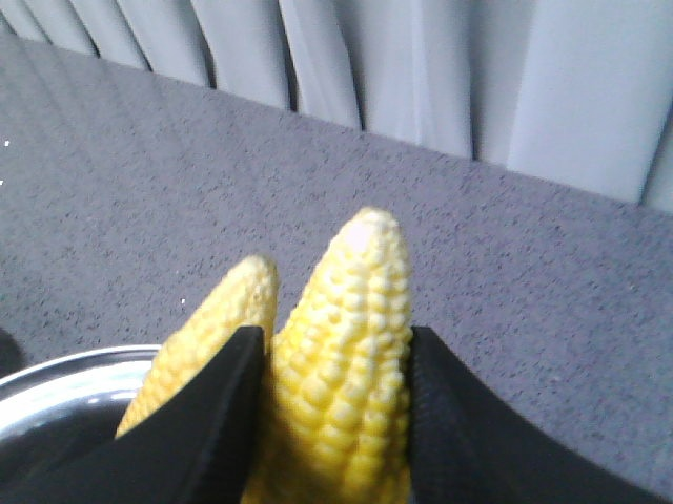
The distance between the lens and the spot at (191, 420) is 3.0 inches.
The direct distance between the spot at (186, 139) and the spot at (277, 17) works out to 6.2 inches.
Seen from the camera, the spot at (277, 17) lies at a depth of 19.4 inches.
The depth of the spot at (61, 391) minus the depth of the spot at (227, 387) comes out to 4.9 inches.
